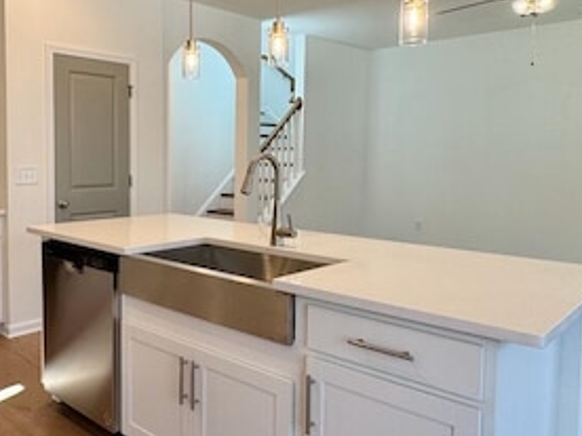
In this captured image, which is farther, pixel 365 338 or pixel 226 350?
pixel 226 350

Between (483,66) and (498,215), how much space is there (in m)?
1.71

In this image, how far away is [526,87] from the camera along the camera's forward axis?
6413mm

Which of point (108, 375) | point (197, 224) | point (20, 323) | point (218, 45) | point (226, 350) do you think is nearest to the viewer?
point (226, 350)

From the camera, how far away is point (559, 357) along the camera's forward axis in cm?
188

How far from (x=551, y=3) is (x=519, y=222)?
3.17m

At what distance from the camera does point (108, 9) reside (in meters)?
3.91

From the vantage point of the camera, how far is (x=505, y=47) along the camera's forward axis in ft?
21.2

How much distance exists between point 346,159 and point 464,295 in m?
5.57

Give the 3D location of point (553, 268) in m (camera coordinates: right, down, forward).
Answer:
(0.85, 0.16, 2.05)

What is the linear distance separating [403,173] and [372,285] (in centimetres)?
580

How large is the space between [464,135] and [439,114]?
397 millimetres

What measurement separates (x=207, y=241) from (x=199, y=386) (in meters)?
0.64

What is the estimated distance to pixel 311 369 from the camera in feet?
5.55

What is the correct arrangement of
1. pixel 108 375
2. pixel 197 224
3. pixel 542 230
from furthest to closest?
pixel 542 230 > pixel 197 224 > pixel 108 375

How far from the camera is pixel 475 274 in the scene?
75.0 inches

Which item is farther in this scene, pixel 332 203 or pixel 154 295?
pixel 332 203

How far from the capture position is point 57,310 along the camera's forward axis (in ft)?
8.35

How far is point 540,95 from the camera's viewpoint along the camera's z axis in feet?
20.8

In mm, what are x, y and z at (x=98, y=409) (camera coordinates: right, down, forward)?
(-891, 867, 2398)

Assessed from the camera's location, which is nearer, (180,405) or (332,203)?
(180,405)

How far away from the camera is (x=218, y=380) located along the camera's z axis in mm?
1939

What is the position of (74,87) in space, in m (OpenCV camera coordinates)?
(-1.62, -0.97, 3.75)
